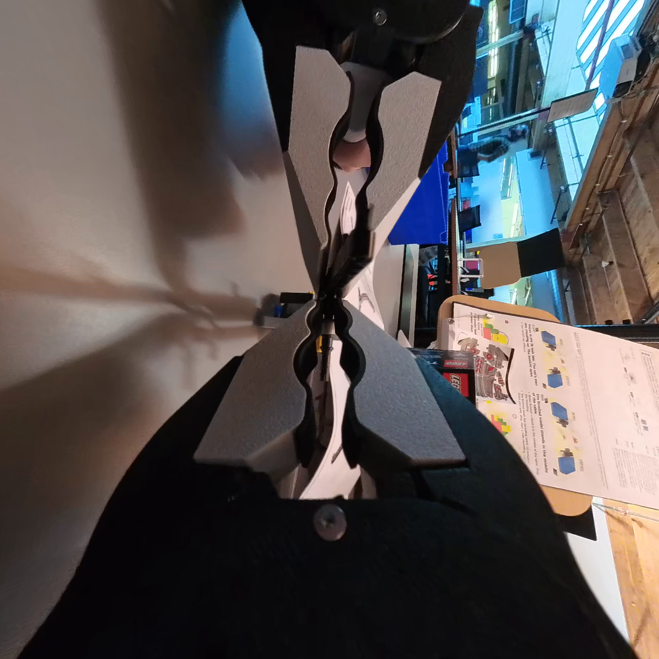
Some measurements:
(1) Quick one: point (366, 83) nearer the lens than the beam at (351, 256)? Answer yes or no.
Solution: No.
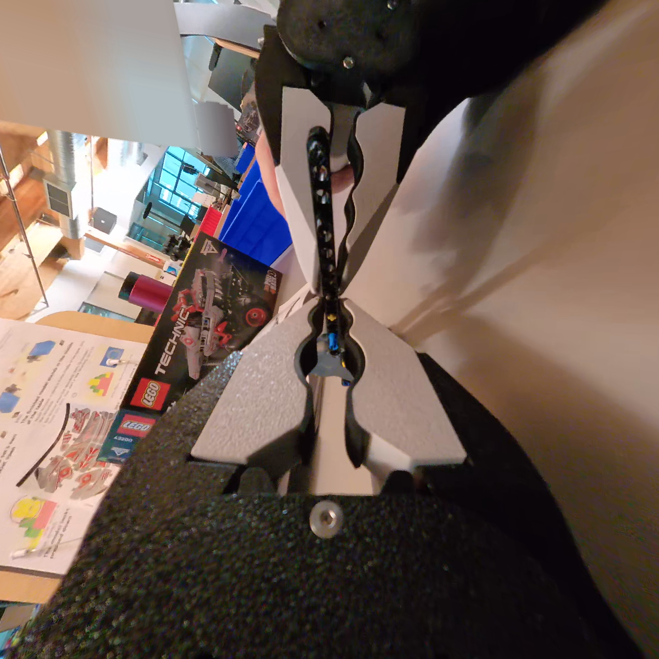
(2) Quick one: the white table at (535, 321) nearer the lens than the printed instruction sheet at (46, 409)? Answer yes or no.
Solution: Yes.
